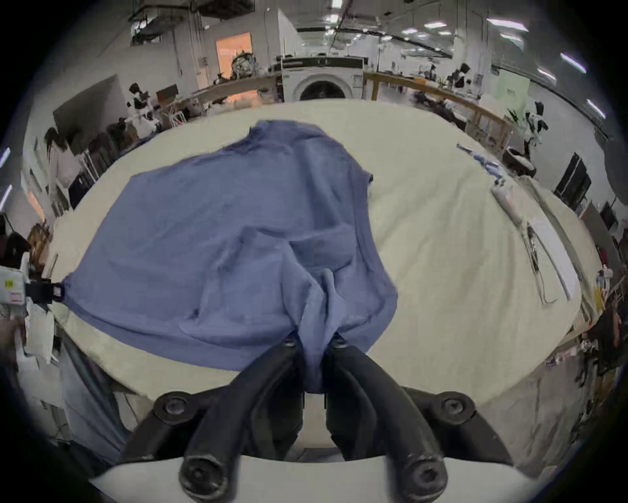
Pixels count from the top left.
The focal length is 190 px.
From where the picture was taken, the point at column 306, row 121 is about nineteen inches away.
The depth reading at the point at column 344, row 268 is seven inches.
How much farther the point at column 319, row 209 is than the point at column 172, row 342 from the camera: five inches.
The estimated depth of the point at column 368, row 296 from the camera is six inches.
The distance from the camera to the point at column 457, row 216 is nine inches.
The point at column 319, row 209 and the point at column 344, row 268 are four inches apart.
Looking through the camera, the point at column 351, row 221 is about nine inches away.
